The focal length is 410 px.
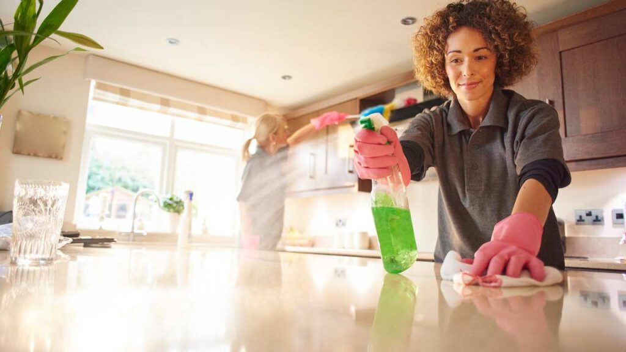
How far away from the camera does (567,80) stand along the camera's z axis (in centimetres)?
243

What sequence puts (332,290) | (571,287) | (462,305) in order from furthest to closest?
1. (571,287)
2. (332,290)
3. (462,305)

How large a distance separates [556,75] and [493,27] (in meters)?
1.73

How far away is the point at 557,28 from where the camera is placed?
8.28 feet

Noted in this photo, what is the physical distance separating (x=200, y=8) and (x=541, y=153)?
2629 mm

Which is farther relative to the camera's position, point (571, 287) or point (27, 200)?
point (27, 200)

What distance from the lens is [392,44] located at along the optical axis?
3.22m

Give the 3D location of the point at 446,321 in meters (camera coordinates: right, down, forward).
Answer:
(0.08, 0.09, 0.25)

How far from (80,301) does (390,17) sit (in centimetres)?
292

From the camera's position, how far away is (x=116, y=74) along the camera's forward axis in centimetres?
380

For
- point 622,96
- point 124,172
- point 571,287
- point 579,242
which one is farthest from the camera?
point 124,172

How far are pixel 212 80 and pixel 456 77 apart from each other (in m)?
3.43

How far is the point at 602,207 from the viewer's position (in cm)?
257

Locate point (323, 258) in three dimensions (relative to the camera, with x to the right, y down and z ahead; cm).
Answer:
(3, 21, 108)

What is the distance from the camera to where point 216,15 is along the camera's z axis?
116 inches

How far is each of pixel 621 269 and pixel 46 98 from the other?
4276mm

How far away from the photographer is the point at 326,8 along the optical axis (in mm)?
2791

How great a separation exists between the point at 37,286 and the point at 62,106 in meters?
3.90

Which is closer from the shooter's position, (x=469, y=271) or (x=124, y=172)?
(x=469, y=271)

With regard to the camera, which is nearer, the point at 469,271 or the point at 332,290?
the point at 332,290

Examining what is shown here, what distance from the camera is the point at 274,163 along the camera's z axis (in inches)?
121

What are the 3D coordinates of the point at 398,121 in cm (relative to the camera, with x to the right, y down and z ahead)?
(72, -46, 349)

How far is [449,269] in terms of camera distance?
57cm
